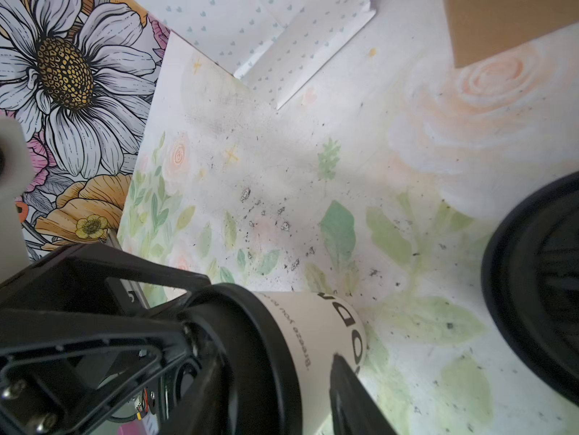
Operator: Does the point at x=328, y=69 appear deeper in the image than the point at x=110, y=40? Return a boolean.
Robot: False
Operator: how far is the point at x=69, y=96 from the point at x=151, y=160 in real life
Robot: 182 mm.
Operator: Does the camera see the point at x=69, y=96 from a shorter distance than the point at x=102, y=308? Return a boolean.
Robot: False
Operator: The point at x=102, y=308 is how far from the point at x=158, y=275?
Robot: 44 mm.
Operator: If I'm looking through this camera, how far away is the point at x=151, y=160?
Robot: 461 mm.
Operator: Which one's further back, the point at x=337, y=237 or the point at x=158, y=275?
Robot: The point at x=337, y=237.
